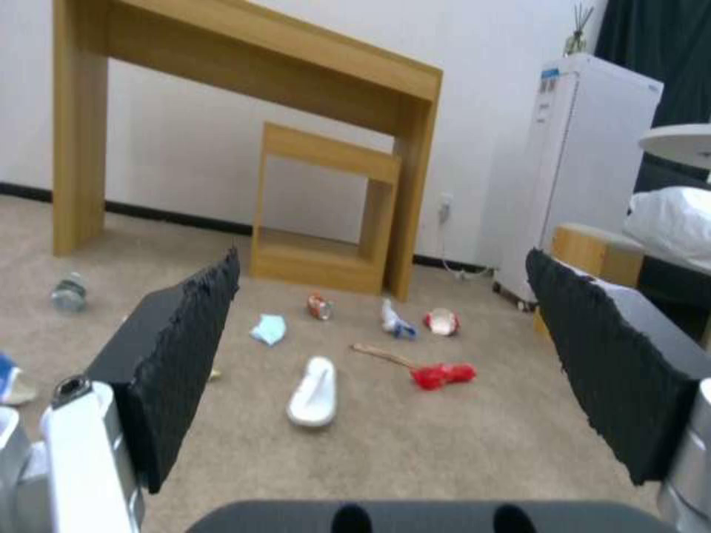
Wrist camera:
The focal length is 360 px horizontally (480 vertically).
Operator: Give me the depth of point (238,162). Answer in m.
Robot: about 1.93 m
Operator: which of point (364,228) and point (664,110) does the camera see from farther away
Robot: point (664,110)
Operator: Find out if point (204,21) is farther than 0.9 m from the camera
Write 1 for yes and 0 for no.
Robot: 1
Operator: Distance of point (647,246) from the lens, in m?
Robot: about 2.34 m
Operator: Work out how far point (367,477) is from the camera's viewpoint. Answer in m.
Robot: about 0.70 m
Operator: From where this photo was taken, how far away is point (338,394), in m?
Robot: about 0.91 m
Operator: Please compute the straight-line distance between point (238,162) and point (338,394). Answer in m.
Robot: about 1.36 m
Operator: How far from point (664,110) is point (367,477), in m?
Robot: about 3.20 m
